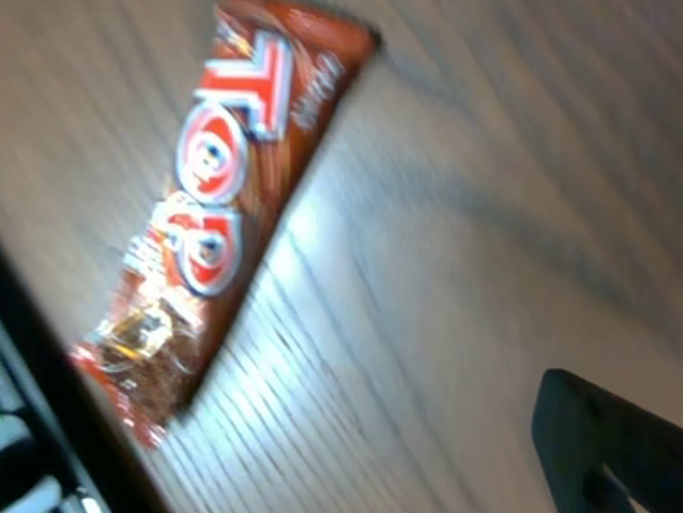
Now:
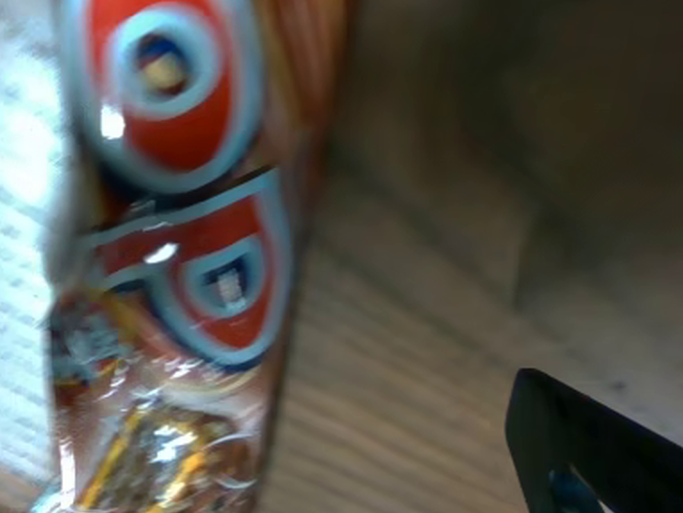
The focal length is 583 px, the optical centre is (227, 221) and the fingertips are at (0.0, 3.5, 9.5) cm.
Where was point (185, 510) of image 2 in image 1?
[151, 363]
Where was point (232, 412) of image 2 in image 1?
[190, 320]
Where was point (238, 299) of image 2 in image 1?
[210, 262]
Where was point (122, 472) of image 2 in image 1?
[134, 326]
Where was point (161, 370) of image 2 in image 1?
[169, 283]
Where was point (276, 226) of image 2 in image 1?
[235, 237]
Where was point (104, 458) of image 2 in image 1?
[129, 314]
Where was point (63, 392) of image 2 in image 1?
[128, 274]
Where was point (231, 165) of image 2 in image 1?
[223, 202]
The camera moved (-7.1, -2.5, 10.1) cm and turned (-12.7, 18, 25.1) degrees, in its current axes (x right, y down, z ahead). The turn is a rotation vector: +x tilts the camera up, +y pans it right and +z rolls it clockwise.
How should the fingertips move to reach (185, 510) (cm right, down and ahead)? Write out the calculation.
In image 1: (151, 363)
Lens distortion: small
With the camera's turn undone = (151, 363) rotated by (12.7, -18, -25.1) degrees = (7, 300)
Shift in y = 300 − 510 = -210 px
Pixels from centre = 300 − 221 = 79 px
Depth = (focal length × move down − pixels from centre × move ahead) / shift = (583 × (-2.5) − 79 × 10.1) / (-210) = (-1457.5 − 797.9) / (-210) = -2255.4 / (-210) = 10.7 cm
Right of the camera = (x − centre x) × depth / focal length = (185 − 227) × 10.7 / 583 = -0.8 cm
Down from the camera = (y − centre y) × depth / focal length = (510 − 221) × 10.7 / 583 = 5.3 cm
Offset = (right, down, depth) − fingertips = (-0.8, 5.3, 10.7) − (0.0, 3.5, 9.5) = (-0.8, 1.8, 1.2) cm
Between the fingers? no
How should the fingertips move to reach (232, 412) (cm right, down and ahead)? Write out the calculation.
In image 1: (190, 320)
Lens distortion: small
With the camera's turn undone = (190, 320) rotated by (12.7, -18, -25.1) degrees = (24, 243)
Shift in x = 24 − 232 = -208 px
Pixels from centre = 24 − 227 = -203 px
Depth = (focal length × move right − pixels from centre × move ahead) / shift = (583 × (-7.1) − (-203) × 10.1) / (-208) = (-4139.3 − (-2050.3)) / (-208) = -2089 / (-208) = 10.0 cm
Right of the camera = (x − centre x) × depth / focal length = (232 − 227) × 10.0 / 583 = 0.1 cm
Down from the camera = (y − centre y) × depth / focal length = (412 − 221) × 10.0 / 583 = 3.3 cm
Offset = (right, down, depth) − fingertips = (0.1, 3.3, 10.0) − (0.0, 3.5, 9.5) = (0.1, -0.2, 0.5) cm
Between the fingers? maybe
